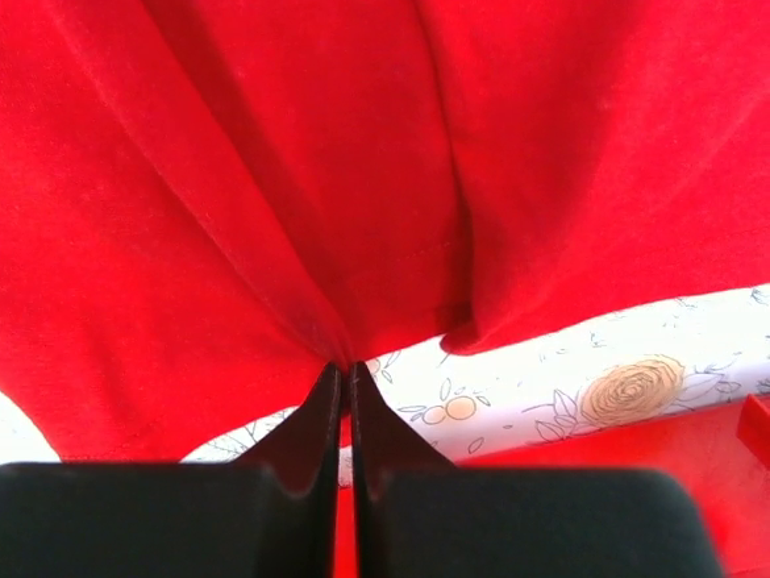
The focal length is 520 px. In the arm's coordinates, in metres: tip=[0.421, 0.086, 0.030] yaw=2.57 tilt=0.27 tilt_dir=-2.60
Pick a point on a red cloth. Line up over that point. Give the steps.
Red cloth: pixel (209, 186)
Spot straight below the gripper: (341, 342)
Error right in the image ≈ -0.031 m
Error up in the image ≈ 0.052 m
Image right, in the arm's axes = (cos(yaw), sin(yaw)) = (cos(2.57), sin(2.57)) = (-0.841, 0.541)
Image up, in the arm's axes = (-sin(yaw), cos(yaw)) = (-0.541, -0.841)
Move = error right · image right + error up · image up = -0.031 · (-0.841, 0.541) + 0.052 · (-0.541, -0.841) = (-0.002, -0.061) m
New position = tip + move = (0.421, 0.086) + (-0.002, -0.061) = (0.419, 0.025) m
Length of the move = √((-0.002)² + (-0.061)²) = 0.061 m
Lined up before moving (within 0.02 m)? 0.061 ≥ 0.02, so no
